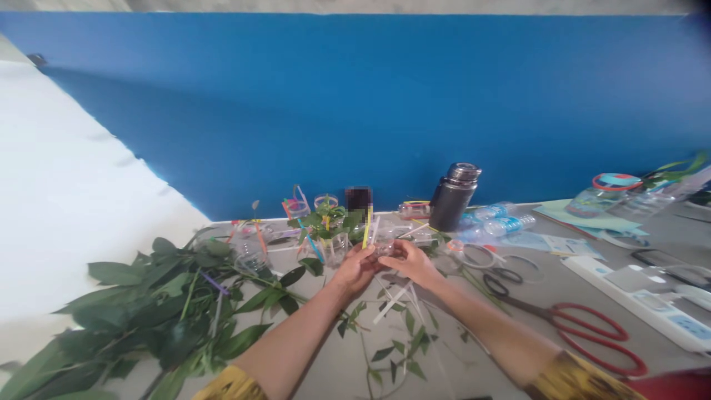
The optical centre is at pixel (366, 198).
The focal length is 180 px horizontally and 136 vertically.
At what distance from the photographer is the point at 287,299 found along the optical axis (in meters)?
0.344

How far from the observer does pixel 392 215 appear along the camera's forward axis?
2.033ft

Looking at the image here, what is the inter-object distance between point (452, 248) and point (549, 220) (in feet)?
1.590

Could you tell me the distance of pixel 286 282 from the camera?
15.24 inches

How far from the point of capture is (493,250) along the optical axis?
0.462 m

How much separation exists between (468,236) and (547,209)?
0.402m

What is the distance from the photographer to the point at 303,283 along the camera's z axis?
0.389m

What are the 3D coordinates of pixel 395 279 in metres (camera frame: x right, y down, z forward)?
(0.066, 0.241, 0.394)

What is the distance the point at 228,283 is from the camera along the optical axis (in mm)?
385

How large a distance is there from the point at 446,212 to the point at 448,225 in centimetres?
6.9

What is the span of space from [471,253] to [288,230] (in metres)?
0.519

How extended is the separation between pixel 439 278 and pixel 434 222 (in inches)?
10.00

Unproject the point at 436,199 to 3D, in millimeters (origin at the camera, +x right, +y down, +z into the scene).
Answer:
(201, 4, 497)

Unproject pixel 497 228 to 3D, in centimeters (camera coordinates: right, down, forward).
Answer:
(38.1, 11.5, 50.5)

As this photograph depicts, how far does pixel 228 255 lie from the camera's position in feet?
1.317

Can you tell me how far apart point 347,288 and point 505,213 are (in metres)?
0.556

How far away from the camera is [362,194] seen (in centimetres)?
56.8

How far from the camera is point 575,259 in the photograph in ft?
1.383
